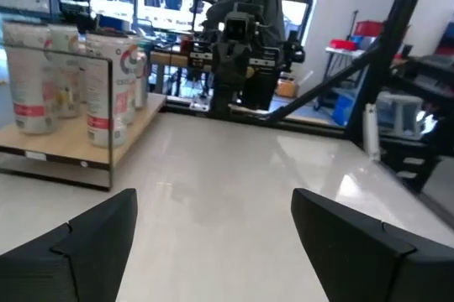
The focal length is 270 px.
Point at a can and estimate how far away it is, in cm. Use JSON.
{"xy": [33, 91], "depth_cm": 38.2}
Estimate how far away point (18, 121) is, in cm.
40.0
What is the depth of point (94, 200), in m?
0.366
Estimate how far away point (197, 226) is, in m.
0.349
